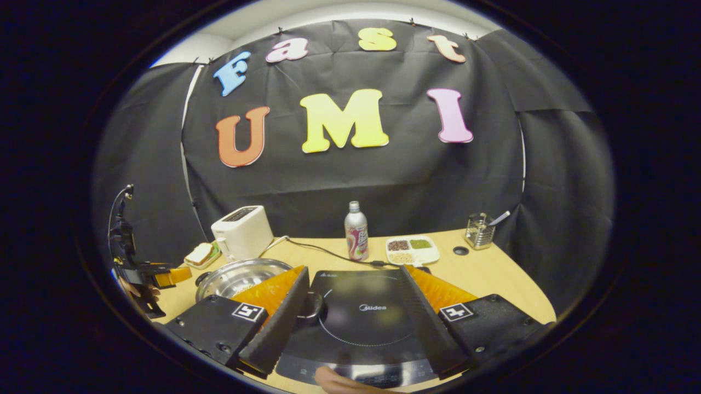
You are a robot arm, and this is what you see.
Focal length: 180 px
Tell me the distance between the camera and point (249,99). Approximately 596 millimetres.
How far off is point (357,332) from point (323,144)? Just about 715 millimetres.
Point (441,85) or point (207,254), which one's closer? Point (207,254) is closest.
Point (331,287) — depth? Somewhere near 345 millimetres.
